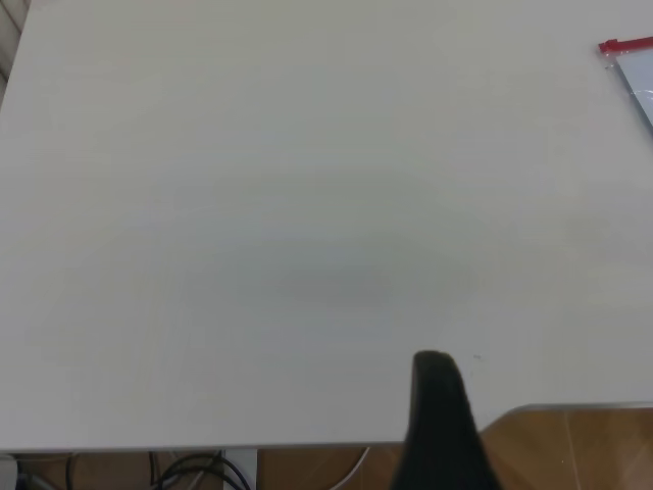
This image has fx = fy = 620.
Input: Tell me how far into the scene point (164, 472) sits, measured from the camera. I need it in m. Round it.
Output: Maybe 1.12 m.
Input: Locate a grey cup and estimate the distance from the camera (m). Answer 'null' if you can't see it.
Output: null
Input: Where along the depth axis is point (178, 80), counting from the camera (m)? Round it.
Output: 0.57 m from the camera.
